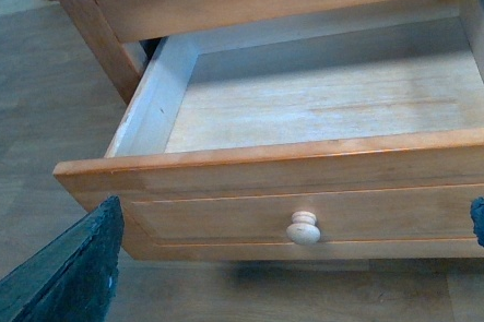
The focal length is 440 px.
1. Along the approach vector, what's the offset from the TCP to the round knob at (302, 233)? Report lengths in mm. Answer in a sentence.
The along-axis distance from the fingertips to the round knob at (302, 233) works out to 154 millimetres.
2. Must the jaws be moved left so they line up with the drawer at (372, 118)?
no
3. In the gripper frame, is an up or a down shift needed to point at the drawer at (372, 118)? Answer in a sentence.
In the gripper frame, the vertical direction toward the drawer at (372, 118) is down.
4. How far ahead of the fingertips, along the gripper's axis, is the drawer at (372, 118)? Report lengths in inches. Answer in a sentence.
Counting only the direction the gripper points, the drawer at (372, 118) is ahead of the jaw tips by 11.6 inches.
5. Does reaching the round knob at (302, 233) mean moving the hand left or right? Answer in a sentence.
Relative to the gripper, the round knob at (302, 233) is on the right.
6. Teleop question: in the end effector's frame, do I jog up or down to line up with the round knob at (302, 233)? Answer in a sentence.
In the end effector's frame, pointing straight at the round knob at (302, 233) requires the gripper to move down.
